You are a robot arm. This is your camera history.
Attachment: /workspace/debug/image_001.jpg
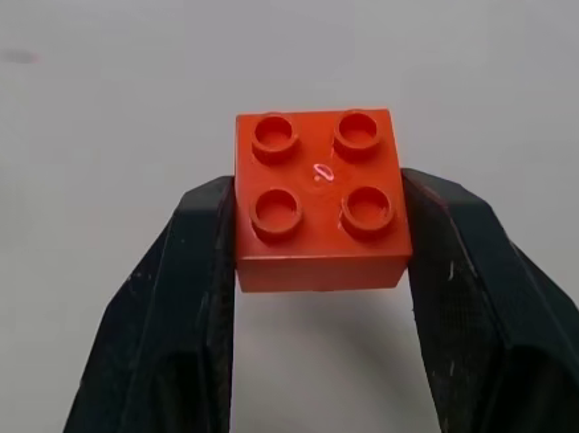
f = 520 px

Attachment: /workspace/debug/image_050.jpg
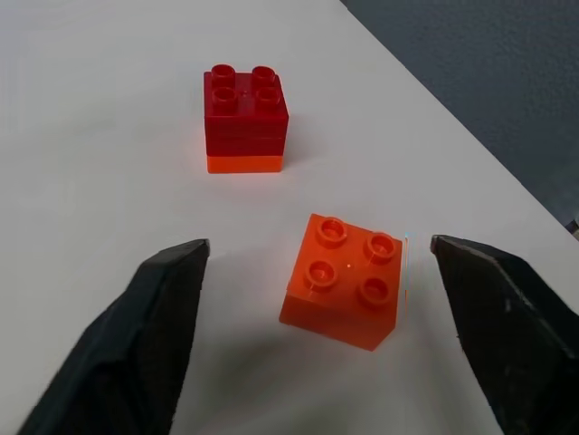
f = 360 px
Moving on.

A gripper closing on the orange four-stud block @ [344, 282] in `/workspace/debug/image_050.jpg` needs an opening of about 31 millimeters.
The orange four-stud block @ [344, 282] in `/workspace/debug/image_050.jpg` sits 104 millimeters from the camera.
